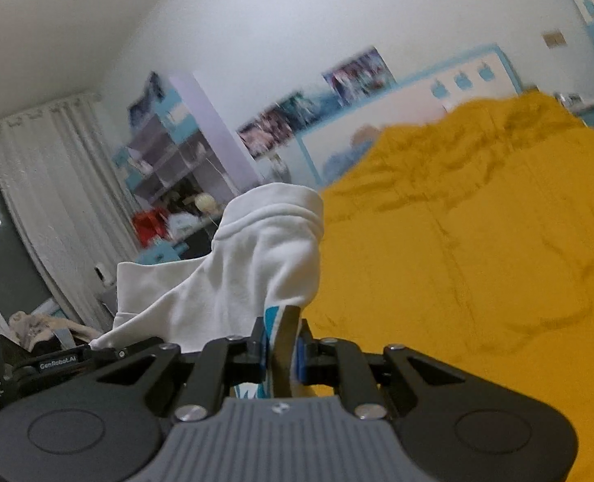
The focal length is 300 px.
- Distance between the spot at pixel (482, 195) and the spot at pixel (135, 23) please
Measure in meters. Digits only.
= 3.144
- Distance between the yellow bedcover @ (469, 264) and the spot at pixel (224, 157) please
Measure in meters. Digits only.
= 2.042
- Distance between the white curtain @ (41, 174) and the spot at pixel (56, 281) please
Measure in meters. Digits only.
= 1.063
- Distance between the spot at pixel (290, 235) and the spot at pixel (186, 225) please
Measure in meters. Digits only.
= 2.428
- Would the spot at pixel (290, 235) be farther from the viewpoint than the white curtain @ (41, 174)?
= No
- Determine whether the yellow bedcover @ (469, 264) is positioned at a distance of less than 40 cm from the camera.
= No
